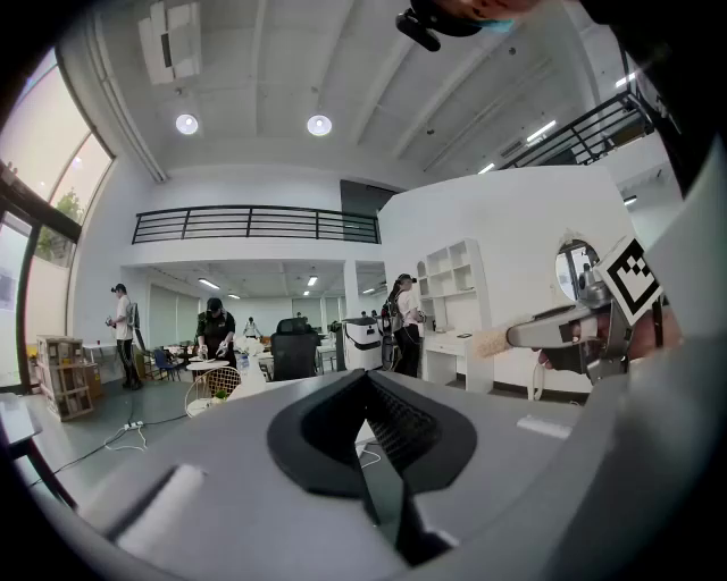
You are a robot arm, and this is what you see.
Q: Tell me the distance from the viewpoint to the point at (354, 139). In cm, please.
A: Approx. 423.5 cm.
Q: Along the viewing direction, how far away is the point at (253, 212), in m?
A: Approx. 3.238 m.
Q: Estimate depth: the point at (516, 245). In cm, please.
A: Approx. 151.1 cm.
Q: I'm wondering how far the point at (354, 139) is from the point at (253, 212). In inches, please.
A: Approx. 146.5 in.
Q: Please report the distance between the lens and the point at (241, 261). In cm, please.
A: Approx. 294.9 cm.
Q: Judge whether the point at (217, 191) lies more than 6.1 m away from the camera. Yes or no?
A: No.
